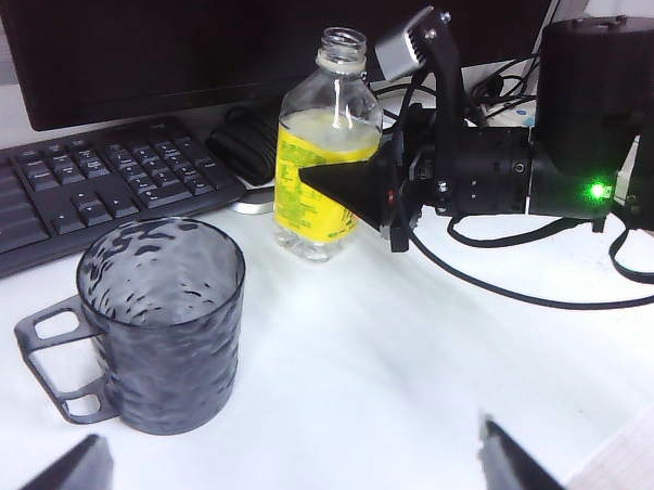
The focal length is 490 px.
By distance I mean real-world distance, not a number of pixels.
How far is it from pixel column 515, row 351 over to pixel column 204, row 138? No need to be exact.
It comes to 33 centimeters.
How far is it from pixel column 507, row 356 over to pixel column 273, row 297? No need to be exact.
It comes to 17 centimeters.
How far is it from pixel column 357, row 418 over to pixel column 269, row 289? No need to be exact.
It comes to 12 centimeters.
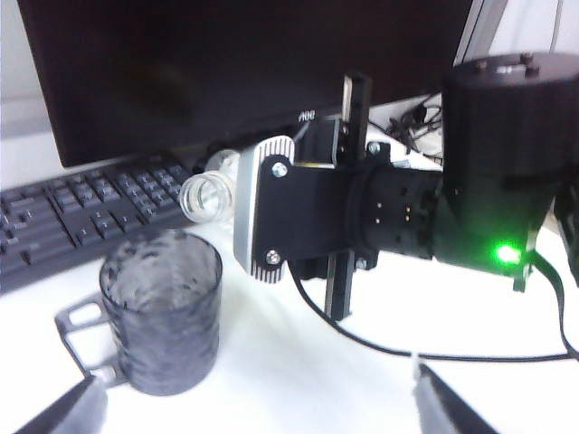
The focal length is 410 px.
How far is it from pixel column 174, row 394 over to pixel column 549, row 186? No need to be exact.
It comes to 27 centimeters.
How far is it from pixel column 434, row 58 over to pixel column 396, row 187? No need to be exact.
It comes to 41 centimeters.
How far is it from pixel column 203, row 65 over to pixel column 44, row 194? No need to be exact.
It comes to 21 centimeters.
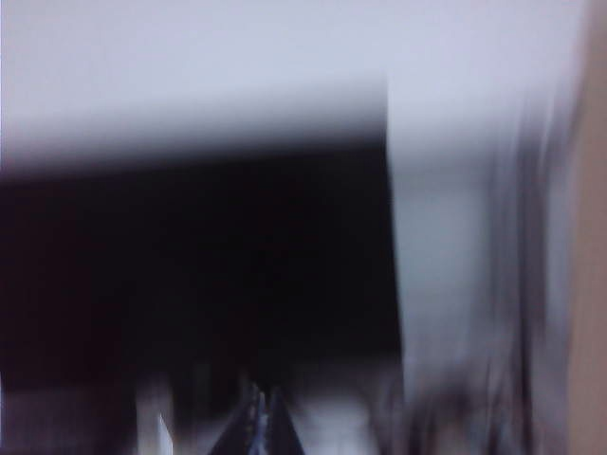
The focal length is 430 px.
How far is it from pixel column 420, row 142 over to pixel column 155, row 369? No need to be exact.
It comes to 46 centimeters.
How far is it from pixel column 148, row 369 over to pixel column 455, row 153? No need to be exact.
It comes to 49 centimeters.
How far is it from pixel column 315, row 347 over to pixel column 68, row 308? No need to be exact.
It comes to 33 centimeters.
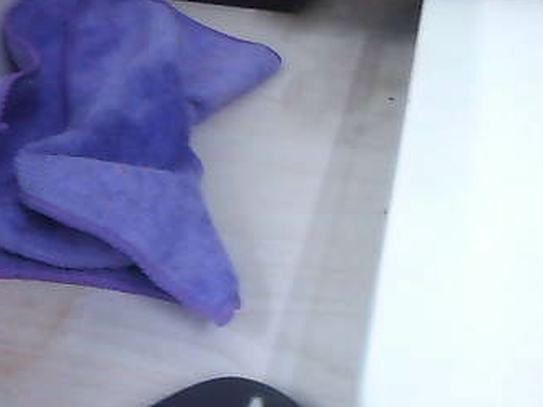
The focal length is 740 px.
How far is it from pixel column 401, row 234 over to pixel column 192, row 149? No need to be exact.
It comes to 17 centimeters.
How far is it from pixel column 13, row 146 over to pixel column 197, row 17? No need to be exact.
It comes to 19 centimeters.
How far is it from pixel column 498, row 229 over to pixel column 514, row 46? No need to be exact.
It comes to 14 centimeters.
